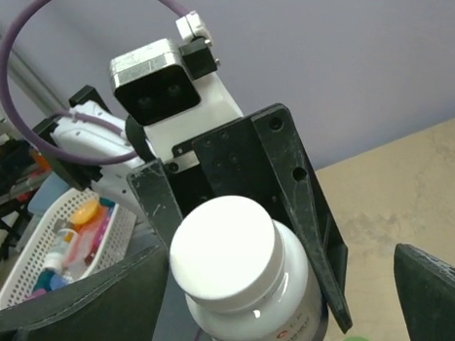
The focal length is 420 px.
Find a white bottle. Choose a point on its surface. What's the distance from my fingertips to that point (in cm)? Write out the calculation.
Where the fingertips would meet: pixel (277, 240), depth ≈ 14.6 cm
White bottle: pixel (244, 276), depth ≈ 13.9 cm
Forward = object depth − fingertip depth = 13.9 − 14.6 = -0.7 cm
Right of the fingertips ≈ -1.1 cm
Down from the fingertips ≈ 1.0 cm
Distance = √(forward² + right² + down²) = √((-0.7)² + (-1.1)² + 1.0²) = 1.6 cm
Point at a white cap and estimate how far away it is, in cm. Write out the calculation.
Pixel: (226, 245)
Edges: (180, 285), (273, 223)
Size in pixels = √((273 − 180)² + (285 − 223)²) = 112 px
True size ≈ 3.8 cm
Depth = focal length × true size ÷ size in pixels = 420 × 3.8 ÷ 112 = 14.2 cm
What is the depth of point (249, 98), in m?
0.779
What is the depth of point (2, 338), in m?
0.058
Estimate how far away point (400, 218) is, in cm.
67.6
